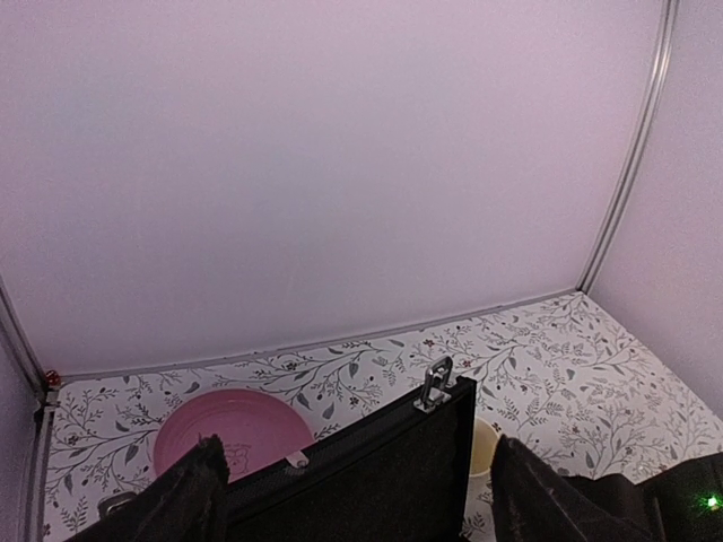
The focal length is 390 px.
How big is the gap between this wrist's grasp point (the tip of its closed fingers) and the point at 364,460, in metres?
0.151

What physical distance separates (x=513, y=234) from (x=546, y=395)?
0.304 meters

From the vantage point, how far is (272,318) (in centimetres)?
57.7

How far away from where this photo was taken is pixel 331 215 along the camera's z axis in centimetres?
52.4

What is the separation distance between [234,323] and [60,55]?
17.05 inches

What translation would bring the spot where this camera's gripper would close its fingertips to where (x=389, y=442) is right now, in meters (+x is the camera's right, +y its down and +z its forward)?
(0.020, 0.065, 0.144)

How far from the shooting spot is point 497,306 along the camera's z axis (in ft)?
2.551

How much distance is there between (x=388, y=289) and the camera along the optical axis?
63.7 centimetres

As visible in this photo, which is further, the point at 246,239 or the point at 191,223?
the point at 246,239

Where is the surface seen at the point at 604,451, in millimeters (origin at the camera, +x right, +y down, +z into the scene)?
(381, 286, 464)

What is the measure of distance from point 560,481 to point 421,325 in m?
0.623

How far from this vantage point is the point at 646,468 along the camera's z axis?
0.429 metres

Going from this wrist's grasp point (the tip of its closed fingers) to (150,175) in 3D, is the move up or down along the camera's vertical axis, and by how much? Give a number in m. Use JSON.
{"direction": "up", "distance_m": 0.158}

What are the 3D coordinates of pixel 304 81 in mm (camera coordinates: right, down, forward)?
(-63, -217, 416)

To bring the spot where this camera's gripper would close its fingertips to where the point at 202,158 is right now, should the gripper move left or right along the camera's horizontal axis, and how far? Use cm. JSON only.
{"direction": "left", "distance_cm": 18.3}

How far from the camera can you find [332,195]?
0.510m

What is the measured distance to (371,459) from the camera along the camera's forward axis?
0.752ft

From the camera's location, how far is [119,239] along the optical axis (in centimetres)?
42.1

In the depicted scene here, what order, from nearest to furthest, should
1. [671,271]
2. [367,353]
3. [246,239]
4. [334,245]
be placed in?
1. [246,239]
2. [334,245]
3. [367,353]
4. [671,271]

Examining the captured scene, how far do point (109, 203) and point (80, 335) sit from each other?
0.216 metres

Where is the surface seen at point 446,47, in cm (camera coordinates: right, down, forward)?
(11.9, -29.3, 45.3)

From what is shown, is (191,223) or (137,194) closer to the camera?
(137,194)

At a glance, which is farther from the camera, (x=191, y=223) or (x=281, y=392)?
(x=281, y=392)

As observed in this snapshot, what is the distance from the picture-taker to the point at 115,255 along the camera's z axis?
0.429m

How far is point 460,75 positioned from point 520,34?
0.437 feet

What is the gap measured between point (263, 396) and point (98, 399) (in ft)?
0.816

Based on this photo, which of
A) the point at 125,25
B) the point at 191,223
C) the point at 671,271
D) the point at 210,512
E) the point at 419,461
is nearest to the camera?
the point at 210,512
